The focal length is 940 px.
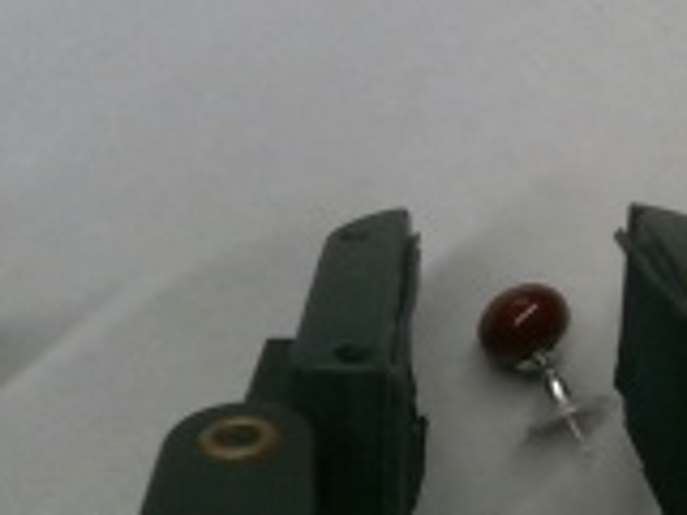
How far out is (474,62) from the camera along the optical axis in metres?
0.132

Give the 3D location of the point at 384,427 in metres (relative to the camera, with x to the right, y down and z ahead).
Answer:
(0.003, 0.013, 0.072)

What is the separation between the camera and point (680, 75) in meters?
0.131

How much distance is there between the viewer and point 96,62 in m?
0.132

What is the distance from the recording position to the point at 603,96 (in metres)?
0.129

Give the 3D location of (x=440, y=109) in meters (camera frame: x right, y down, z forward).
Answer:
(0.014, -0.021, 0.129)

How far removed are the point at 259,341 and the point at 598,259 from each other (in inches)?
1.76

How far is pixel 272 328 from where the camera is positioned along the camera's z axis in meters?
0.117

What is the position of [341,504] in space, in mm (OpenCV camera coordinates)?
(0, 19, 74)

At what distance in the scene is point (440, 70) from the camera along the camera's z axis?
0.430 feet

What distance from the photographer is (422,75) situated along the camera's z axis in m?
0.131

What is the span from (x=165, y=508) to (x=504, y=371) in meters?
0.060

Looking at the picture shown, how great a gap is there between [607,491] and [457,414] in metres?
0.020

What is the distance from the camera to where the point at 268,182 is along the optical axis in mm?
125

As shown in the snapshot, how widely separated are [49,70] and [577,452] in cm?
8.7

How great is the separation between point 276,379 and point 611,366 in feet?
0.168

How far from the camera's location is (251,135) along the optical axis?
12.7 cm

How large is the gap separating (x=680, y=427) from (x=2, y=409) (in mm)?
77
